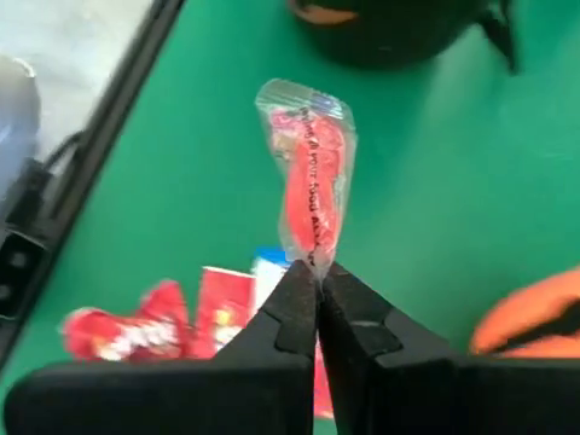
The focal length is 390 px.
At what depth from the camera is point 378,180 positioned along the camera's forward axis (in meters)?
0.272

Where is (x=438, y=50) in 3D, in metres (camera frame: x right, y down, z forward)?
(0.104, -0.117, 0.278)

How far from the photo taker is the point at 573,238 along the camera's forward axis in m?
0.275

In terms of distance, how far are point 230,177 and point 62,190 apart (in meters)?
0.107

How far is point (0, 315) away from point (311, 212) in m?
0.186

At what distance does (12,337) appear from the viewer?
0.699ft

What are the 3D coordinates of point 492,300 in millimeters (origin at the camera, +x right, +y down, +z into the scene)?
(128, 53, 254)

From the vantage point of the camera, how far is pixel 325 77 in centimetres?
29.5

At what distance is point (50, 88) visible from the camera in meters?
1.172

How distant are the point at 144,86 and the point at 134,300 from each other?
15.0 centimetres

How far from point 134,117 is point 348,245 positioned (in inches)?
6.67

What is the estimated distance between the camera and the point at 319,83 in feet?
0.959

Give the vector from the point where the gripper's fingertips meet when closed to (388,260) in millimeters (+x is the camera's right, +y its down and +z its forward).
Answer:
(57, 9, 145)

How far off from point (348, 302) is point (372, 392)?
0.020 m

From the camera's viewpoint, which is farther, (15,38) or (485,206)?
(15,38)

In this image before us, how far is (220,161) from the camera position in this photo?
263 mm

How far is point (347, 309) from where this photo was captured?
0.255ft

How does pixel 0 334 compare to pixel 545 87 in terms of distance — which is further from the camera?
pixel 545 87

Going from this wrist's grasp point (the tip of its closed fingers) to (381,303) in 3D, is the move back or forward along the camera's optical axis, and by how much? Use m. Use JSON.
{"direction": "back", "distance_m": 0.030}

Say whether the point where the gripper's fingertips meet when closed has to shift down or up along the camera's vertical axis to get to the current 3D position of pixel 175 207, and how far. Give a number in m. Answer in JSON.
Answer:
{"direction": "up", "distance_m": 0.025}

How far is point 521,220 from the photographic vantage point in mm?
275

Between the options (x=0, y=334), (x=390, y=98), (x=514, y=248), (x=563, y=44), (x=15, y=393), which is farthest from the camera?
(x=563, y=44)

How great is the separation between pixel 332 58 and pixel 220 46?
86mm

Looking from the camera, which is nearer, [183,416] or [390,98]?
[183,416]

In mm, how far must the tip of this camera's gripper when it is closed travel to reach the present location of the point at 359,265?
147

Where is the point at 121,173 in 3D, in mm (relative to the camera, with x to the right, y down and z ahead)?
(-111, -29, 252)

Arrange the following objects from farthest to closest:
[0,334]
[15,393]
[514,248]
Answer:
[514,248] → [0,334] → [15,393]
